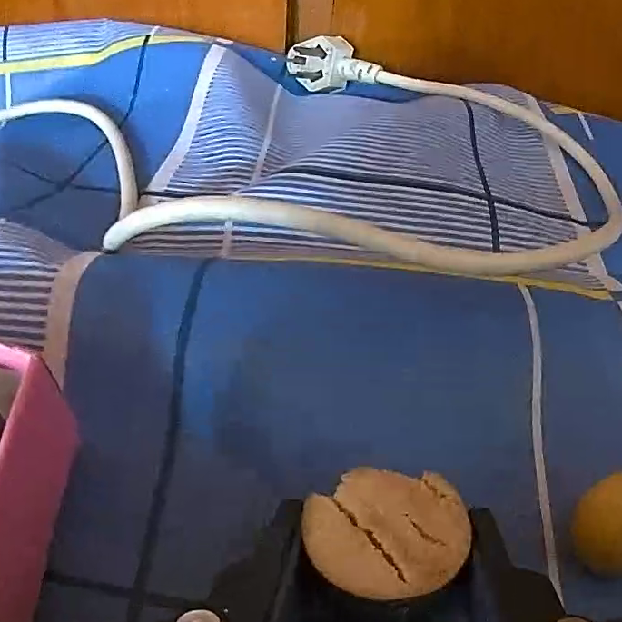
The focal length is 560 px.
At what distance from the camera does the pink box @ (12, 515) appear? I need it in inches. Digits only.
3.3
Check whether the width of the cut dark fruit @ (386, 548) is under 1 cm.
no
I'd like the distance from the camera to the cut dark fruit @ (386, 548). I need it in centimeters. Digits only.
10.0
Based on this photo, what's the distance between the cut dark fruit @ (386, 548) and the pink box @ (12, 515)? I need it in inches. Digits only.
2.8
